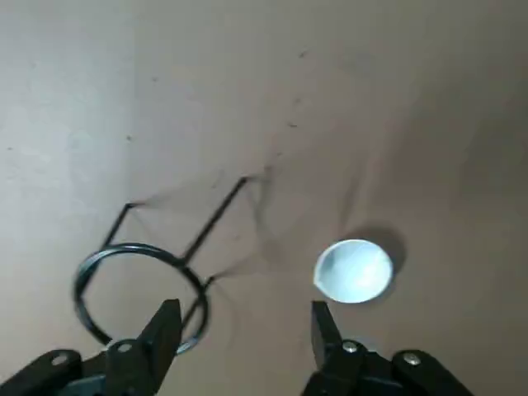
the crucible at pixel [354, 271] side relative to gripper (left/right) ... right
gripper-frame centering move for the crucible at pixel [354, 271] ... right: 9.2 cm, down: 3.0 cm
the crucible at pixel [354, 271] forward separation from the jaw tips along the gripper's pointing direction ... 14.4 cm
